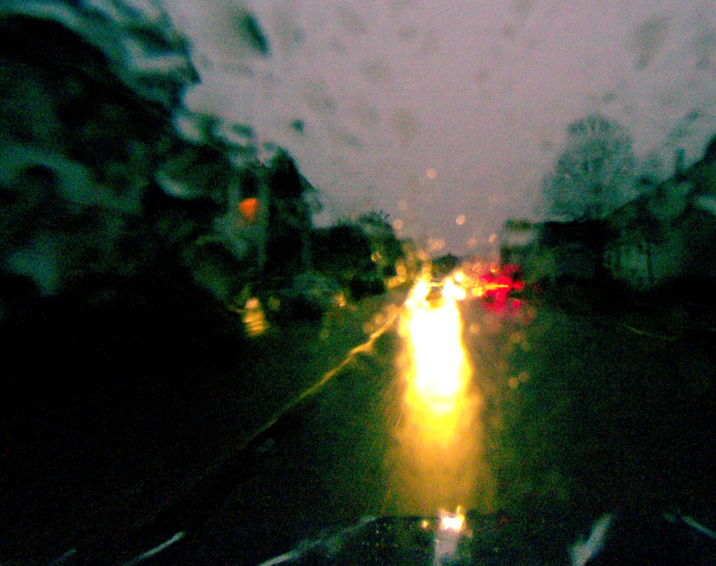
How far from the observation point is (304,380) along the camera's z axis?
26.0 feet

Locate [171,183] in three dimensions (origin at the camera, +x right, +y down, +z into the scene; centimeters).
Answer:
(-583, -326, 1684)

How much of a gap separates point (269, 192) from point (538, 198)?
1522cm

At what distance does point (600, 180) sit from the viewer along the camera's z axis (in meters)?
22.5

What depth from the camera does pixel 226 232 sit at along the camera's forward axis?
66.4 feet

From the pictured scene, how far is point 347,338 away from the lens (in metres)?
12.8

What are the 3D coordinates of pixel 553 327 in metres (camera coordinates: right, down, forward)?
(6.18, 1.42, 13.37)

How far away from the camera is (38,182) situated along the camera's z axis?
11663mm

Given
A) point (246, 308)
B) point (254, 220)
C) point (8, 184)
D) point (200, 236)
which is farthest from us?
point (254, 220)

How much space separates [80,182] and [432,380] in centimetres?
1014

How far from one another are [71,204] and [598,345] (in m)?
12.9

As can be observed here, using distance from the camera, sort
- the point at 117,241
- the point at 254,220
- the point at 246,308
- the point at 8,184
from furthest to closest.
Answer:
the point at 254,220, the point at 117,241, the point at 8,184, the point at 246,308

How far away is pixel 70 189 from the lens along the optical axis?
12.5 metres

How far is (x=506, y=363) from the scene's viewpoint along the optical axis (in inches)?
326

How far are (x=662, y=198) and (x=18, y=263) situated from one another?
32.6 meters

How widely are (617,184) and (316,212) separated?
20.2m

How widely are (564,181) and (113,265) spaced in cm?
1925

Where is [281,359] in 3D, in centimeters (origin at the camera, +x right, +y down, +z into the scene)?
(-137, 155, 972)

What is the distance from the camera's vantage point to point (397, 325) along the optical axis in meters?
16.2

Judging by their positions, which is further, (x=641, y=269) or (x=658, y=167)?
(x=641, y=269)

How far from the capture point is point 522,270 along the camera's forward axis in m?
65.9

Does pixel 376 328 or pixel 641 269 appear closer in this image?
pixel 376 328

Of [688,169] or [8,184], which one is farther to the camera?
[688,169]
